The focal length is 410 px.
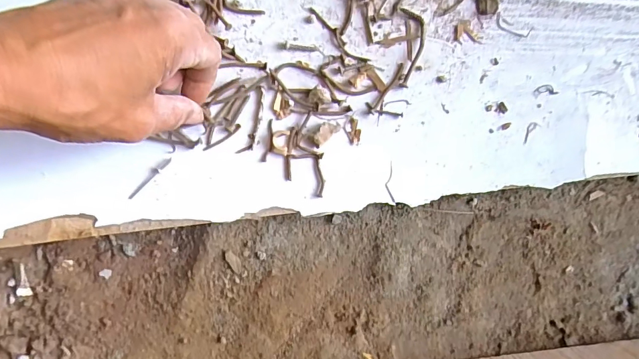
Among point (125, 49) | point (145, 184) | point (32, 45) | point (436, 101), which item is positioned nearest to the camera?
point (32, 45)

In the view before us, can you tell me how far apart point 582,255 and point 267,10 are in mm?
341

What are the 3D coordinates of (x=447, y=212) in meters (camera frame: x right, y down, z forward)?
(0.108, 0.028, 0.350)

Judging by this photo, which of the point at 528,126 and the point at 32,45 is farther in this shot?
the point at 528,126

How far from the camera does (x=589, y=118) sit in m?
0.343

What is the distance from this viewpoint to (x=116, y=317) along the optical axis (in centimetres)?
33.6

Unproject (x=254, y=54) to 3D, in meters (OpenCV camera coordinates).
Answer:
(-0.049, -0.093, 0.307)

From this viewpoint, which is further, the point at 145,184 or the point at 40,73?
the point at 145,184

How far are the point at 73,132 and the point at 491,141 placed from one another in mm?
295

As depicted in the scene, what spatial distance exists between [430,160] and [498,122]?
0.212 ft

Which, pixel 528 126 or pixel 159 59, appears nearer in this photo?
pixel 159 59

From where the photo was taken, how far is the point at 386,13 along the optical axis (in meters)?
0.318

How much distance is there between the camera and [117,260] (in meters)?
0.332

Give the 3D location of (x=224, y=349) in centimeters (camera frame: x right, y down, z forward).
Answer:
(-7.8, 14.1, 34.1)

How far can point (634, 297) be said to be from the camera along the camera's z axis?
0.375 meters

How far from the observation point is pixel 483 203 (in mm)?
354

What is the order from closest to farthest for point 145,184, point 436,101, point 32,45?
point 32,45, point 145,184, point 436,101

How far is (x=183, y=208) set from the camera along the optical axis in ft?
0.998

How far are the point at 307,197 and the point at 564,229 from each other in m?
0.234

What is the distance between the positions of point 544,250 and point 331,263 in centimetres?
19.1

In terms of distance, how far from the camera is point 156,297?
33.5 cm

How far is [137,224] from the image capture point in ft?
0.992

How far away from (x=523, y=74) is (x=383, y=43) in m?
0.120
